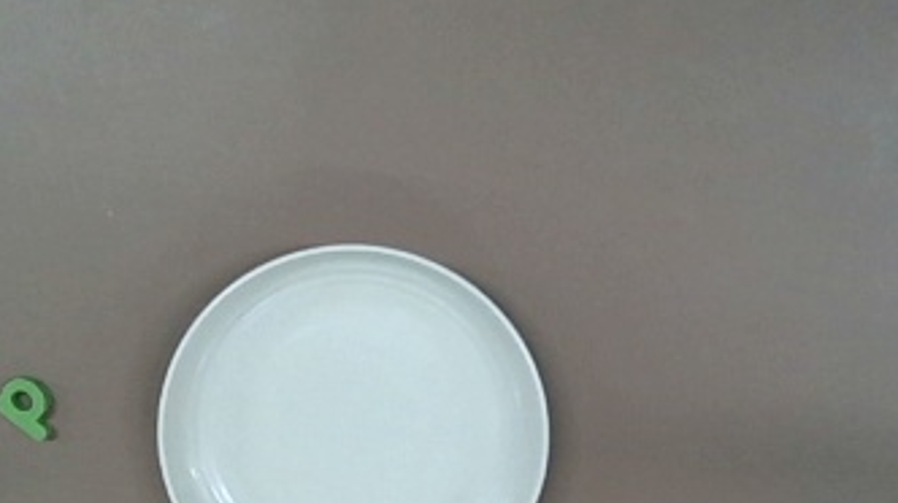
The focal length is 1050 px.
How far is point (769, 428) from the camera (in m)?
0.553
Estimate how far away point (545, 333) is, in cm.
54.4
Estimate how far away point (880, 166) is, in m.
0.526
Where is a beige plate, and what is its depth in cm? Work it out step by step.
Pixel: (350, 431)
Edges: (158, 434), (550, 434)
Apparent size = 550 − 158 = 392 px
True size ≈ 19.9 cm
Distance = focal length × true size ÷ apparent size = 1050 × 19.9 ÷ 392 = 53.3 cm
